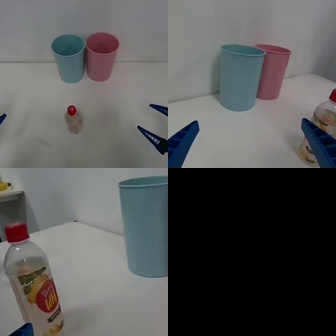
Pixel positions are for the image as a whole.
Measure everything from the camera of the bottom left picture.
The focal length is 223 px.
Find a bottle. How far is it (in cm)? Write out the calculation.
Position in the image: (33, 285)
Edge pixels: (12, 288), (51, 274)
Apparent span = sqrt((51 - 12)**2 + (288 - 274)**2) = 41 px
Actual span ~ 6.3 cm
Distance = focal length * actual span / apparent span = 223 * 6.3 / 41 = 34.3 cm
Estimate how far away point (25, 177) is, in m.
1.48
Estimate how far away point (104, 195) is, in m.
0.86
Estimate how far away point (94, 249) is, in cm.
74.8
